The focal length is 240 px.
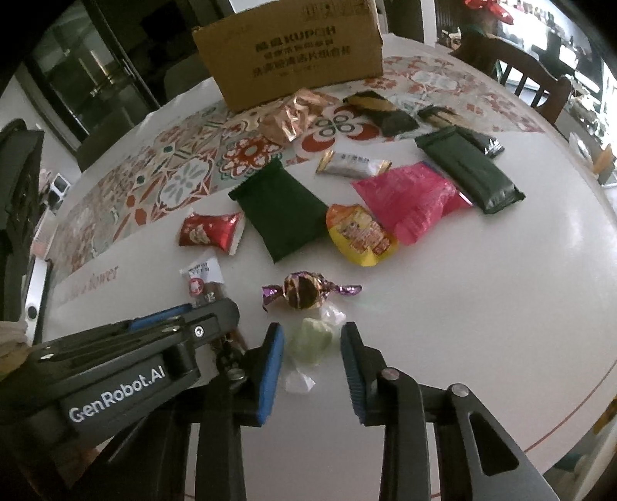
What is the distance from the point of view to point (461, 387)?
61mm

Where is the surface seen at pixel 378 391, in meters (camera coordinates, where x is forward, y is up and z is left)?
(0.067, -0.041, -0.021)

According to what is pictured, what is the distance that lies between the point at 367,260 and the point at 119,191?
42.5cm

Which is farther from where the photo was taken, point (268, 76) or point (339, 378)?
point (268, 76)

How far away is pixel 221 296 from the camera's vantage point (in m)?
0.153

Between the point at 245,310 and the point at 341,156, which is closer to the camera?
the point at 245,310

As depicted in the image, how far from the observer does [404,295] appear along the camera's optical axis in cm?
12.7

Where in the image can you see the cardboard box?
(297, 50)

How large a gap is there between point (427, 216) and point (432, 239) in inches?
0.83

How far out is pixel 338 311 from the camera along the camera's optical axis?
0.130 metres

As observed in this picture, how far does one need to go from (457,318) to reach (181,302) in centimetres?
18.9

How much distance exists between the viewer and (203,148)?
0.259m

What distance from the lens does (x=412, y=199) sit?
5.01 inches

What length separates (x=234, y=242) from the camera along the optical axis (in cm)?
16.4

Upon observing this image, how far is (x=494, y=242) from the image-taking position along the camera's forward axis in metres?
0.125

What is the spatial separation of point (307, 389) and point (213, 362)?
0.208 feet

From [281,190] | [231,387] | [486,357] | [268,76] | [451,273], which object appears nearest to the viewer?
[231,387]

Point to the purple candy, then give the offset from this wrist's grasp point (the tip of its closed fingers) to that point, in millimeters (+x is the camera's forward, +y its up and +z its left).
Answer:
[308,290], offset (-2, 23, 3)

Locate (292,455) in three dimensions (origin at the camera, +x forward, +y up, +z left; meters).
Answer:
(0.101, -0.106, 0.011)
